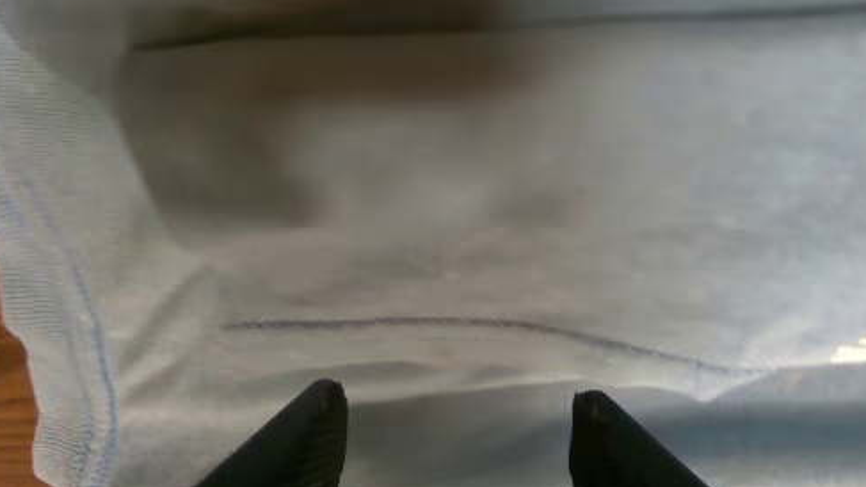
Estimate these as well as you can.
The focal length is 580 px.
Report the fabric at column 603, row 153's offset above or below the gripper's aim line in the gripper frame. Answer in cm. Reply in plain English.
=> For the arm to point straight at the fabric at column 603, row 153, its up/down shift in the gripper frame is 3.3 cm up.
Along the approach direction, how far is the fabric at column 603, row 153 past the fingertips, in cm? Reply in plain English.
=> Along where the gripper points, the separation between its tips and the fabric at column 603, row 153 is 3.2 cm.
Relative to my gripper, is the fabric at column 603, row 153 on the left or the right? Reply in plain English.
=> To line up with the fabric at column 603, row 153, the gripper must shift right.
